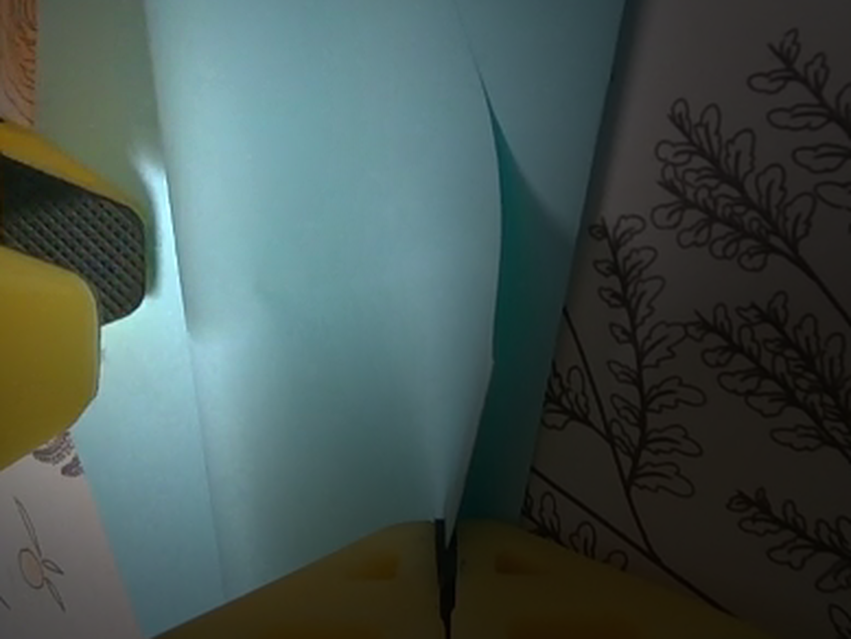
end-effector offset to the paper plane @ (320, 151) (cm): left 1.4, up 4.0, forward 2.1
